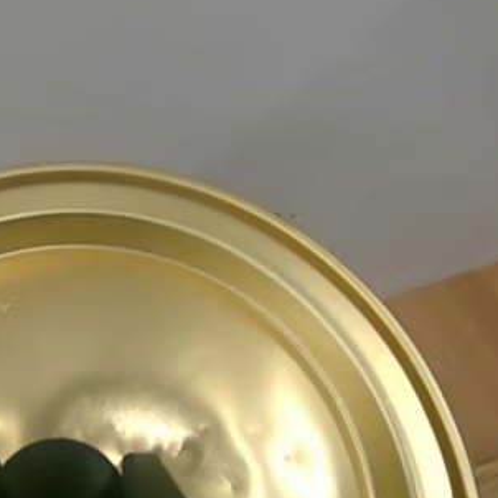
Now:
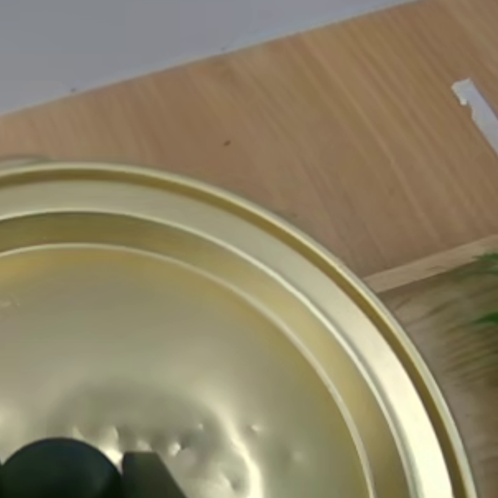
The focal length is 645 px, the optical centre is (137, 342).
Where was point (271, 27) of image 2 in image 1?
hidden
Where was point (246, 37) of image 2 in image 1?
hidden
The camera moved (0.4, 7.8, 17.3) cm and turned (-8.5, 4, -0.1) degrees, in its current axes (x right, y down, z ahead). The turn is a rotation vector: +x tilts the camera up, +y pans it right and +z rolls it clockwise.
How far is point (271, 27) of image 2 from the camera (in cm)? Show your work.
In image 1: hidden, so can't triangulate
Depth by eye ≈ 32.9 cm
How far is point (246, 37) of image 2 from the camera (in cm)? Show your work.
In image 1: hidden, so can't triangulate
Depth by eye ≈ 32.8 cm
